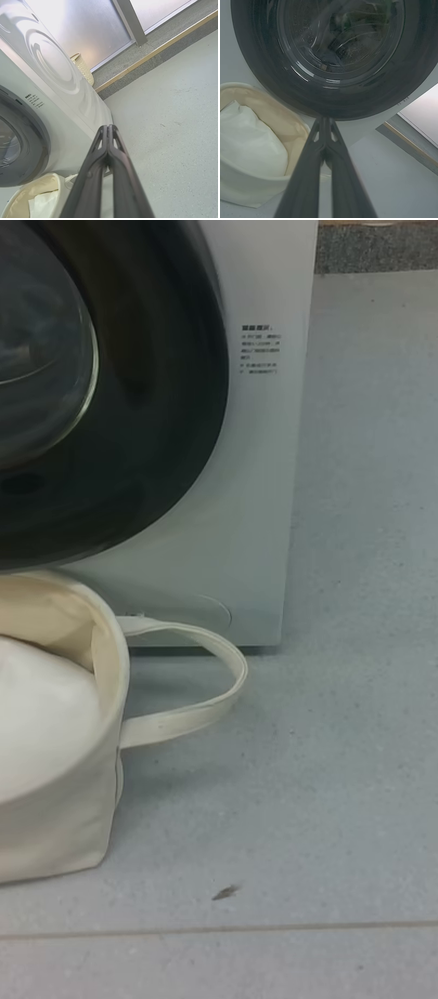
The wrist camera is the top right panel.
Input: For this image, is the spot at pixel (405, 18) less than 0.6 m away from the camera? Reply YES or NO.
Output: YES
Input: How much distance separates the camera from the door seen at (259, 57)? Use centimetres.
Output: ~40.0 cm
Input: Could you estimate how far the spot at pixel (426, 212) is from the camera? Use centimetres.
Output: ~103.0 cm
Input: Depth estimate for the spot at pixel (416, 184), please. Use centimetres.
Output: ~116.9 cm
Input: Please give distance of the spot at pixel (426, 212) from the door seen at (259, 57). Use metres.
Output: ~1.328 m
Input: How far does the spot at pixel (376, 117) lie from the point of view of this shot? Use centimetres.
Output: ~51.5 cm
